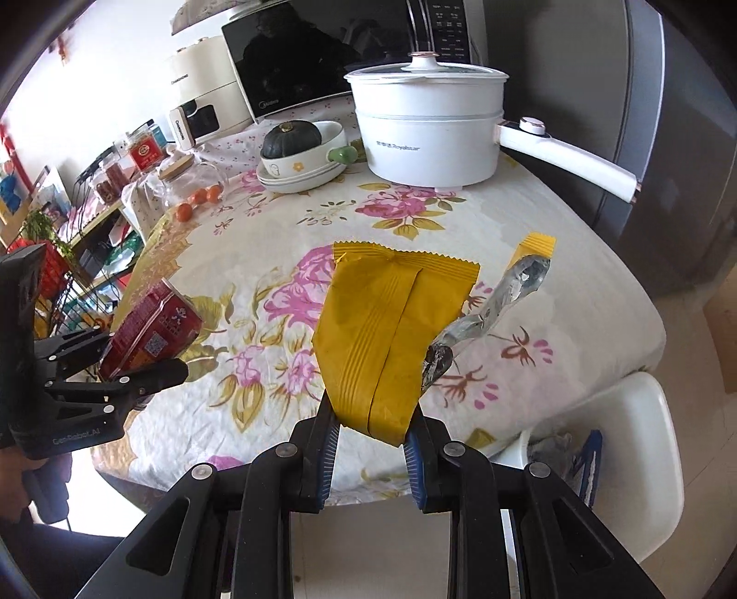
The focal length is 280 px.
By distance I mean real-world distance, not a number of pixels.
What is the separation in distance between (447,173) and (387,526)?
0.564 metres

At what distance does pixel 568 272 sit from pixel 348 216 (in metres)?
0.286

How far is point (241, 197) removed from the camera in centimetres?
47.1

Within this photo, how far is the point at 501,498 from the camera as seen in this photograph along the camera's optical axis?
0.064 meters

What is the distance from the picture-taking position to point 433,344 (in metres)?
0.107

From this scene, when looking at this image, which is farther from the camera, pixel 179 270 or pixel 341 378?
pixel 179 270

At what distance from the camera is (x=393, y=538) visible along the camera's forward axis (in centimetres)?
38.9

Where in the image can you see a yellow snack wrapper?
(387, 332)

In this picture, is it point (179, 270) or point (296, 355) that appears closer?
point (296, 355)

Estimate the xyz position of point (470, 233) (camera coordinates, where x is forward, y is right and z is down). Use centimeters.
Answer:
(31.0, 11.8, -10.8)

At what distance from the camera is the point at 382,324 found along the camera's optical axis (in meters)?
0.110

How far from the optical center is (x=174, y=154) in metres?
0.497

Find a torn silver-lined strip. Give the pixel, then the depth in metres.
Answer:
(502, 300), 0.106 metres

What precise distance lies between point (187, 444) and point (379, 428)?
9.36 inches

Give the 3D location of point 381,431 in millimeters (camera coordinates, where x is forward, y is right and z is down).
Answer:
(93, 4, 37)

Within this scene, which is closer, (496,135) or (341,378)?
(341,378)

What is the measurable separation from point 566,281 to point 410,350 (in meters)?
0.251

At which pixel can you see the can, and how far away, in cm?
[150,332], 14.1 cm

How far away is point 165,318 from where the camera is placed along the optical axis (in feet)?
0.483

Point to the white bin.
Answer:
(645, 452)

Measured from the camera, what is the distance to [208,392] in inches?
9.83
